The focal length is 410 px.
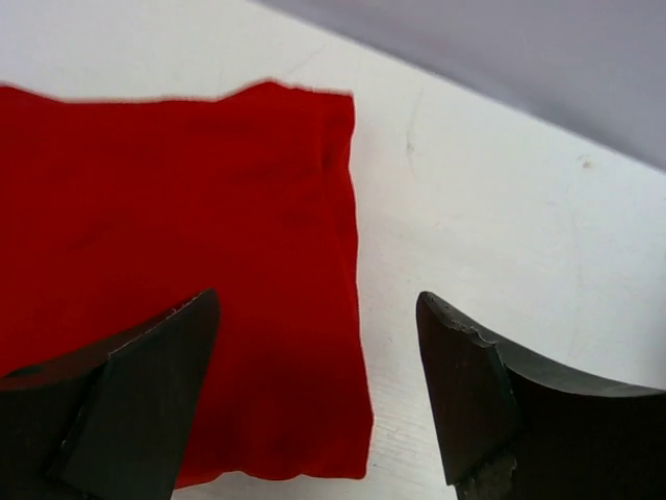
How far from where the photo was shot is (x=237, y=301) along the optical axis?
193 mm

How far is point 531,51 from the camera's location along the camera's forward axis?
0.864ft

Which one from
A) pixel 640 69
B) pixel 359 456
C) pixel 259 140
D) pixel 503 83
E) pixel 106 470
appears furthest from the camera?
pixel 503 83

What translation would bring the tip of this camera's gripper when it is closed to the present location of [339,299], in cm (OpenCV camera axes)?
(0.9, 0.5, 5.1)

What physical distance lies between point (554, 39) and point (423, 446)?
253 mm

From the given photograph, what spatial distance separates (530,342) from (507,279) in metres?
0.038

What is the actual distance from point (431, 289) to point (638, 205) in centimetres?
16.8

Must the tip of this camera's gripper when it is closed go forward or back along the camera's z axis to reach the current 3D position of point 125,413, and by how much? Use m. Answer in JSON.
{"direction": "back", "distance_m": 0.067}

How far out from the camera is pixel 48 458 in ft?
0.206

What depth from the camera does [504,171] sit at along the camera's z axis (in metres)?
0.265

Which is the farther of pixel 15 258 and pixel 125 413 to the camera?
pixel 15 258

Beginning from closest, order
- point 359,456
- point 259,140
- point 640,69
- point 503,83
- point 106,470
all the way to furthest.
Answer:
point 106,470
point 359,456
point 259,140
point 640,69
point 503,83

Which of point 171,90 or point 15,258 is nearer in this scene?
point 15,258

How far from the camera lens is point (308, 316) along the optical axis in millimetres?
195

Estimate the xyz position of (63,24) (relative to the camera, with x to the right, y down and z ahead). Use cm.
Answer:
(-16.3, -14.0, 24.4)

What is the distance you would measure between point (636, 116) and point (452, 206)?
15.5 centimetres

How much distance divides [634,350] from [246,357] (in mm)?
227

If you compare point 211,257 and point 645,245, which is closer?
point 211,257

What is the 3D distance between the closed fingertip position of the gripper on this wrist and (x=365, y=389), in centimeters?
6.3

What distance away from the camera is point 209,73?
250 millimetres

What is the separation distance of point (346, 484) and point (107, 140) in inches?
8.31

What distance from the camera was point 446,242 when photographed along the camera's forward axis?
0.242 metres

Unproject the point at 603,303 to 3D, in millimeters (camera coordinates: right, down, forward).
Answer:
(165, 29, 247)

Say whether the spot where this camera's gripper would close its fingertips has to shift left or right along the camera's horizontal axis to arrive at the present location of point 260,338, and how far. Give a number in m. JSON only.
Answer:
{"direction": "left", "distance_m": 0.027}

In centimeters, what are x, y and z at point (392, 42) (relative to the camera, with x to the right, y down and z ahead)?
(4.2, -15.2, 28.8)

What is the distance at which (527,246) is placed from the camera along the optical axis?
0.250 m

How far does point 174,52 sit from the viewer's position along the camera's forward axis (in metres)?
0.251
